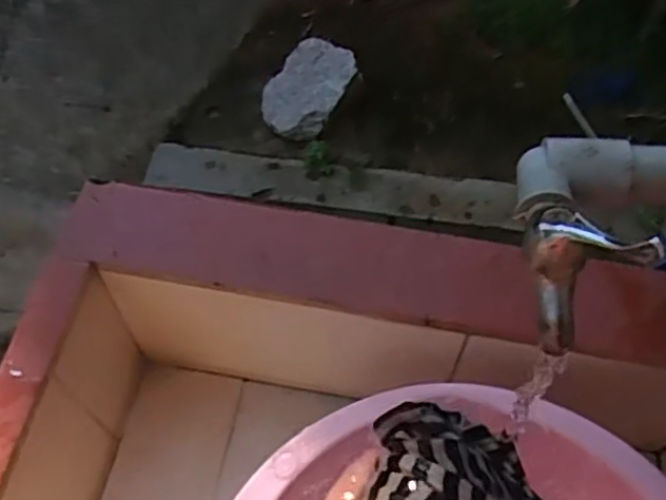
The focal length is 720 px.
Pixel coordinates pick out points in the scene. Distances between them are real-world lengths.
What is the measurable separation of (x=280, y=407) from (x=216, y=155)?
3.123ft

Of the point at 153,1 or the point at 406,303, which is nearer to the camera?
the point at 406,303

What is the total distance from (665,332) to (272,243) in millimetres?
311

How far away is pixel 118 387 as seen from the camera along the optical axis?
65.5 cm

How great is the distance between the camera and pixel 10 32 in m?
1.752

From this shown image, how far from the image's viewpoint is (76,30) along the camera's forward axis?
1.732 m

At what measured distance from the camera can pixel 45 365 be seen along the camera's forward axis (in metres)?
0.521

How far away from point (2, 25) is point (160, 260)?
4.796ft

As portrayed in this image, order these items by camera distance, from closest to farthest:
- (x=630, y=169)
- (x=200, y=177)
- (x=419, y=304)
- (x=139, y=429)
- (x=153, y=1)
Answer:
(x=630, y=169) < (x=419, y=304) < (x=139, y=429) < (x=200, y=177) < (x=153, y=1)

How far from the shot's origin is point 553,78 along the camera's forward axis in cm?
167.3

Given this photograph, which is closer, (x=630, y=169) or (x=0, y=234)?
(x=630, y=169)

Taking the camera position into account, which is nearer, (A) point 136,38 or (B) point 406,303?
(B) point 406,303

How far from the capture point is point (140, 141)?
5.288 feet

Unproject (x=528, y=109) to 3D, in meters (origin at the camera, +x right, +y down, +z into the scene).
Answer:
(0.450, -0.324, 1.660)

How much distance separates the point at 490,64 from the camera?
65.98 inches

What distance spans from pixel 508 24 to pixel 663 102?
0.394 meters

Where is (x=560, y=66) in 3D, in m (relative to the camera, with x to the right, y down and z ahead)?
(0.529, -0.426, 1.678)

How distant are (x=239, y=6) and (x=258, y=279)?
4.319 feet

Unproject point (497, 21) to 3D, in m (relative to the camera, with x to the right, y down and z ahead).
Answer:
(0.392, -0.542, 1.713)

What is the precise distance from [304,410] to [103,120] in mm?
1162

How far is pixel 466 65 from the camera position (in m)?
1.686

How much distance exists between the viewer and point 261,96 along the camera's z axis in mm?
1591

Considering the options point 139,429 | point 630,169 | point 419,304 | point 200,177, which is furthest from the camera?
point 200,177
